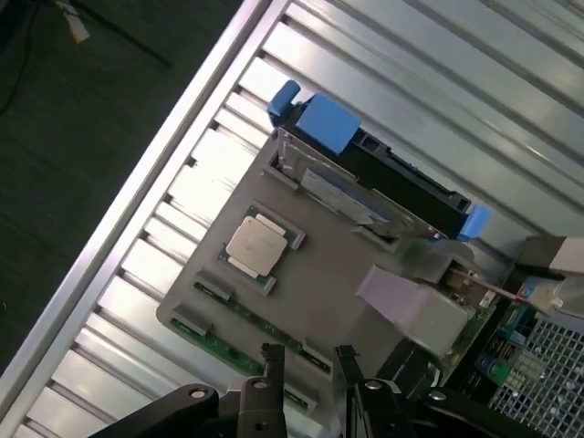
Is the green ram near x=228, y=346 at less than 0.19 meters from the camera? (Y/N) N
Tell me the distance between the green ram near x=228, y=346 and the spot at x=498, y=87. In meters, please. 0.347 meters
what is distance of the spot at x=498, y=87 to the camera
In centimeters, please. 33.7 centimeters
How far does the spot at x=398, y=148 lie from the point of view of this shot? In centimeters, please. 33.5 centimeters
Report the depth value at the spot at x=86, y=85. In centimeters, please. 114.7 centimeters
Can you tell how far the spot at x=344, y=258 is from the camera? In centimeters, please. 32.0 centimeters
